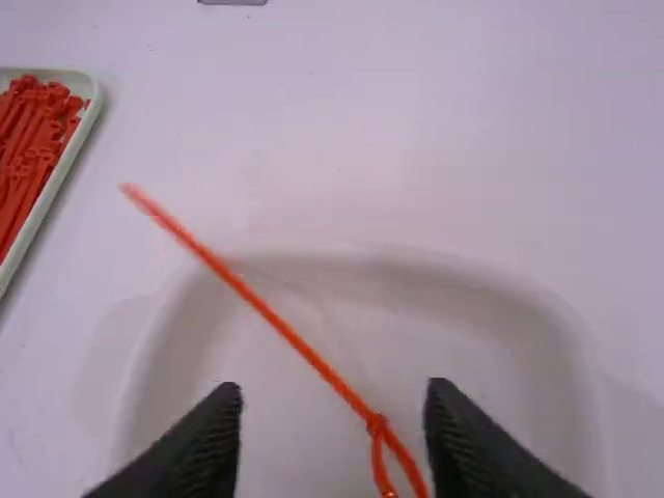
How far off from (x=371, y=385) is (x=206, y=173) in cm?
16.9

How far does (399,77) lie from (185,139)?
0.156m

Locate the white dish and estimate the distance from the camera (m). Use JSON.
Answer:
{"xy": [566, 310], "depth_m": 0.205}

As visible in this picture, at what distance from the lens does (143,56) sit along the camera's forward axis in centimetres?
32.4

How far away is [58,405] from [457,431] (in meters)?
0.225

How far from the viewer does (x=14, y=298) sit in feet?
0.794

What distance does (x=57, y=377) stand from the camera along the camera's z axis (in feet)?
0.721

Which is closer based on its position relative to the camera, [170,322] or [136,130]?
[170,322]

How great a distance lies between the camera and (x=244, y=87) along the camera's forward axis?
0.971 feet

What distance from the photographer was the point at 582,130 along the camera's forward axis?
0.816 feet

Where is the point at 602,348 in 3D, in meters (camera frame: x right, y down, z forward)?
(0.130, 0.046, 0.195)

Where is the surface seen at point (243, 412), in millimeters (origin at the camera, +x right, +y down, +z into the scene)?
(-44, 77, 198)

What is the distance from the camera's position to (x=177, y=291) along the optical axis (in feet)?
0.619

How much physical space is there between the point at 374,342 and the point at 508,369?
0.064 meters

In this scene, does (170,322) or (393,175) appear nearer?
(170,322)

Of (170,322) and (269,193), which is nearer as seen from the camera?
(170,322)

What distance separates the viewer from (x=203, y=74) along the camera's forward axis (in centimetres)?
30.7

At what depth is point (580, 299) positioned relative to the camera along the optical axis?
0.675 ft
